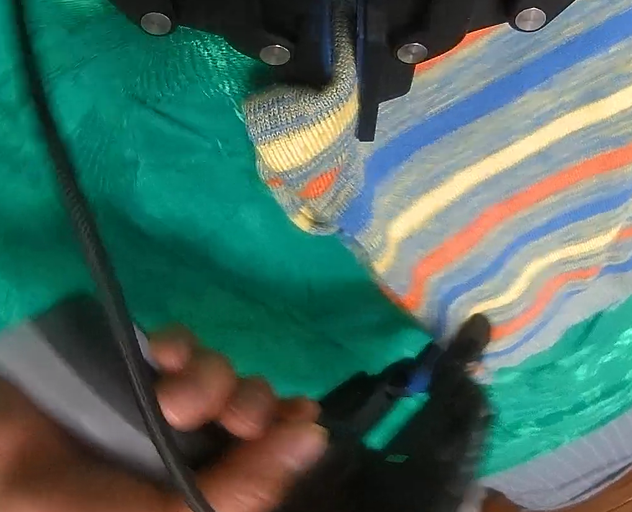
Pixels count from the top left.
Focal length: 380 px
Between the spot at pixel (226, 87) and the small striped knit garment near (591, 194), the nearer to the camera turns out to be the spot at pixel (226, 87).
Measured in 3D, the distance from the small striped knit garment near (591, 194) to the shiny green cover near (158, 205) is 18.8 centimetres.
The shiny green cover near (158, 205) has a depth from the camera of 14.0 centimetres.
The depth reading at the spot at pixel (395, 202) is 13.9 centimetres.
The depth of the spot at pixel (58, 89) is 9.9 centimetres.
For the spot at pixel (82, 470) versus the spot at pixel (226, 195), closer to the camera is the spot at pixel (82, 470).
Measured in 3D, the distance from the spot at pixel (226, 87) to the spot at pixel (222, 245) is 7.0 centimetres.
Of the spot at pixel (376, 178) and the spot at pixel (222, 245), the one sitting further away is the spot at pixel (222, 245).
